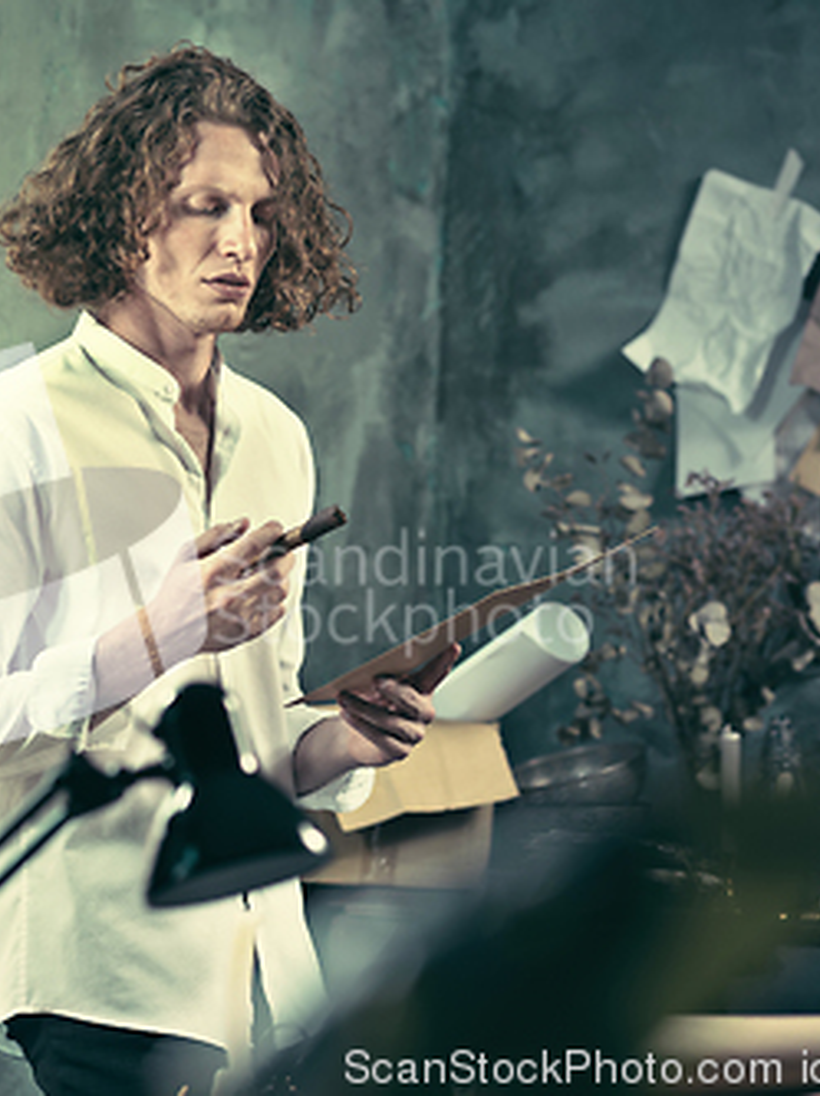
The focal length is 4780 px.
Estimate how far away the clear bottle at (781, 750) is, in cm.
478.2
